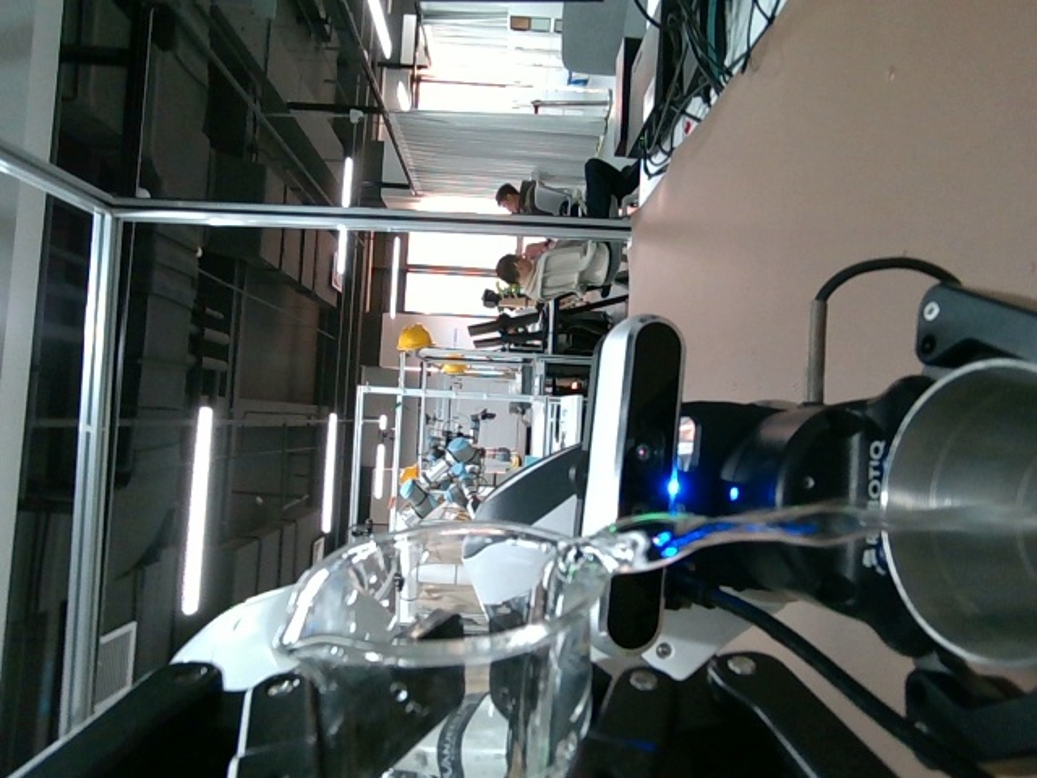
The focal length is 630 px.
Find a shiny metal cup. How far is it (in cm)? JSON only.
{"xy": [963, 449], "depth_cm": 16.1}
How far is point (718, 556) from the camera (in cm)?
20.5
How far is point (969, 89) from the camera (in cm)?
37.2
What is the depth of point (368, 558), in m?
0.135
